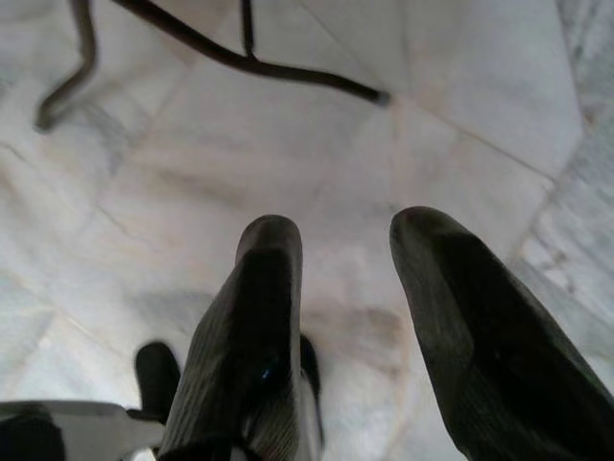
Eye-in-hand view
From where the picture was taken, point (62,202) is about 677 millimetres away.
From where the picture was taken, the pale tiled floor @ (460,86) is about 628 millimetres away.
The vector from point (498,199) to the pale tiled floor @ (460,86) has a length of 192 millimetres.
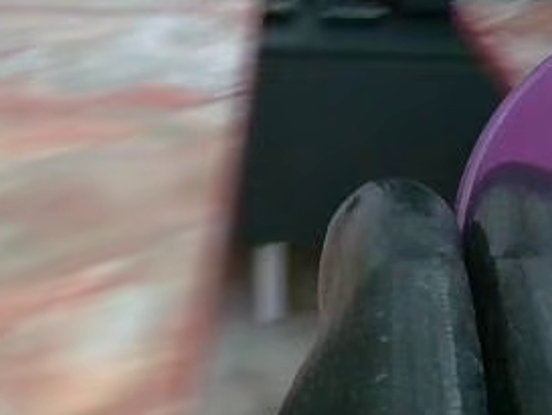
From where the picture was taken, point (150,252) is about 359 millimetres away.
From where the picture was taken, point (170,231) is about 373 millimetres away.
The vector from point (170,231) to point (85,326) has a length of 72 millimetres.
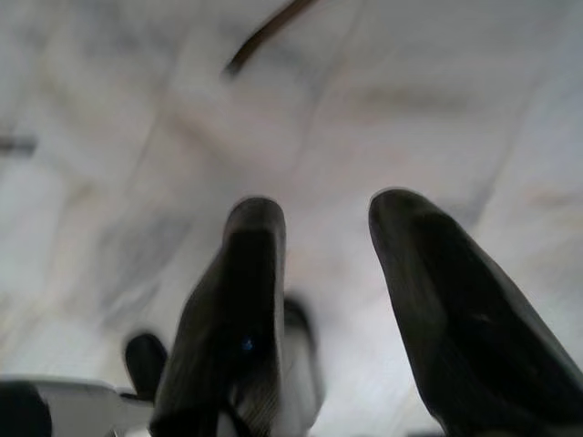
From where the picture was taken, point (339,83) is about 638 millimetres away.
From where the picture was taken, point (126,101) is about 752 millimetres away.
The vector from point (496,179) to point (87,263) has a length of 719 millimetres.
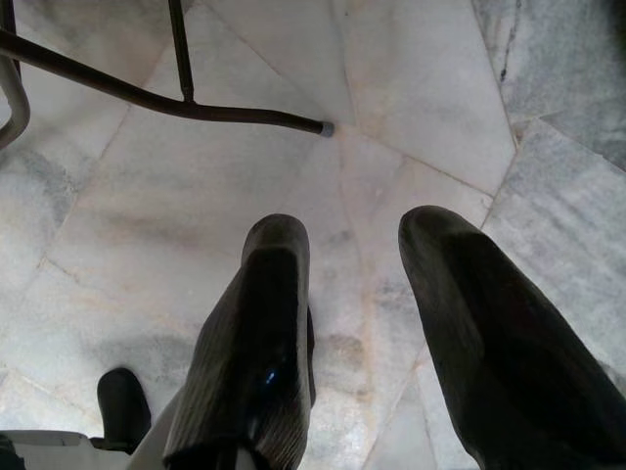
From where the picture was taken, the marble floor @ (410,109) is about 662 millimetres away.
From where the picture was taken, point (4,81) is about 480 millimetres away.
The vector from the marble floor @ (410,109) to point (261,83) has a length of 255 millimetres.
